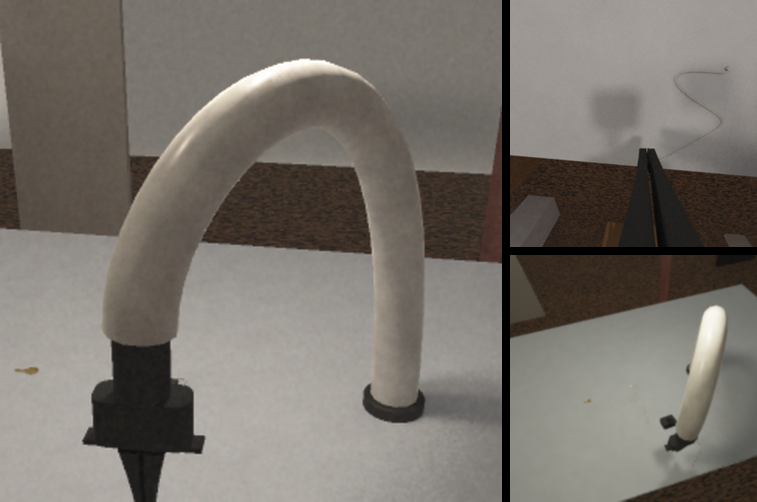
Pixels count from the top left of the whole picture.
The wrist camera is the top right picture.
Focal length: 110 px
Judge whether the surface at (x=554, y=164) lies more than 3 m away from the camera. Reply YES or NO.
NO

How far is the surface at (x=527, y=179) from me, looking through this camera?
Approximately 1.34 m

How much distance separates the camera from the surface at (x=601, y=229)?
Approximately 1.73 m

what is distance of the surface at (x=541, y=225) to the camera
Approximately 1.28 m

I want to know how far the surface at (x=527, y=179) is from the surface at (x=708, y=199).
Approximately 2.14 m

